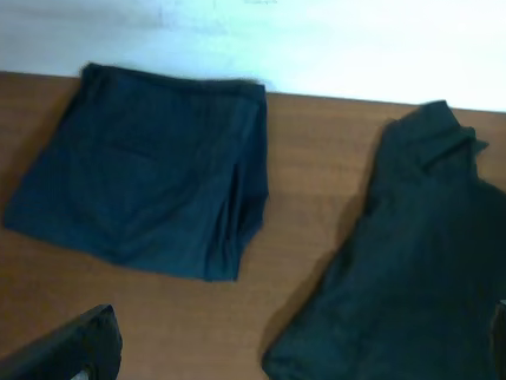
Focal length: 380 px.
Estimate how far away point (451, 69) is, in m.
0.494
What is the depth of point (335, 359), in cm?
44.8
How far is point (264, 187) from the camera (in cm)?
49.1
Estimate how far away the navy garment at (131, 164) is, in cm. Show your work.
Real span ≈ 26.7 cm
Opposite edges: (45, 148), (267, 189)
Span in the image = √((267 - 45)² + (189 - 148)²) = 226 px
Distance from the camera = focal length · real span / span in the image = 380 · 26.7 / 226 = 44.9 cm
